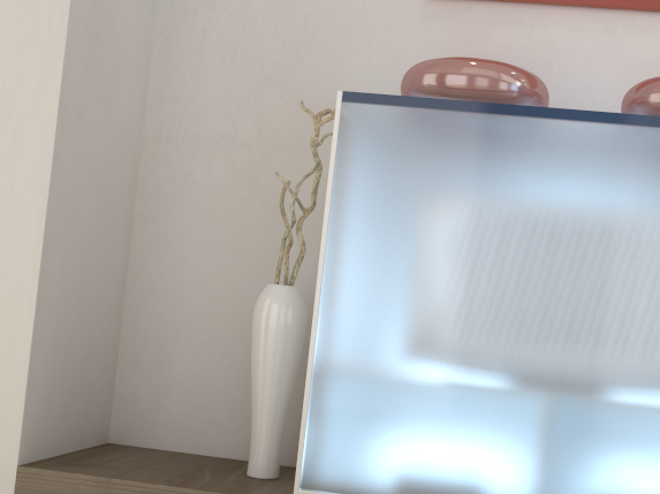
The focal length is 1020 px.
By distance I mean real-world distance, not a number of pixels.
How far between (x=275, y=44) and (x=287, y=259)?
3.13ft

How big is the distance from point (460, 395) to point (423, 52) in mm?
1511

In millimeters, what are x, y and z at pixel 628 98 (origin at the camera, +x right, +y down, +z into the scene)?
(1041, -521, 3513)

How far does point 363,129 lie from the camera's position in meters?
3.47

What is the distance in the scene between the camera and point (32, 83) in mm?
3723

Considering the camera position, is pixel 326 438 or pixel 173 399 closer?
pixel 326 438

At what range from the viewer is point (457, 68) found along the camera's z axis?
11.5 feet

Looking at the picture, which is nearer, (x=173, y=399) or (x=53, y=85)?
(x=53, y=85)

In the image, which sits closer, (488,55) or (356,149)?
(356,149)

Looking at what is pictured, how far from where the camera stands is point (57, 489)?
11.8ft

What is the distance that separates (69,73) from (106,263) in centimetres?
79

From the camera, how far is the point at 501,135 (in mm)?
3364

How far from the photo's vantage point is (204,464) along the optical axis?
4.00m

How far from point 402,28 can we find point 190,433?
1.87 meters

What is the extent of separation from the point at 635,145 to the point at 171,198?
6.46ft

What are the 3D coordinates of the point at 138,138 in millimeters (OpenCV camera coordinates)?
(-783, -444, 4349)

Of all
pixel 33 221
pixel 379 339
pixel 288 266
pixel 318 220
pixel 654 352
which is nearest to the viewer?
pixel 654 352

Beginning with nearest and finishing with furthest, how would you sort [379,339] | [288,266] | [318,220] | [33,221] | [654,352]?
[654,352] → [379,339] → [33,221] → [288,266] → [318,220]

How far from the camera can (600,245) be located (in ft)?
10.7

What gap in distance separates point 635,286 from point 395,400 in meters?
0.87

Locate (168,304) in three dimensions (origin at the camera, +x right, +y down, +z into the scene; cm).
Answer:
(-66, 24, 430)

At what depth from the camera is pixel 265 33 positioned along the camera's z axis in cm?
430

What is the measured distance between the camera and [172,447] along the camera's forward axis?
13.9 feet
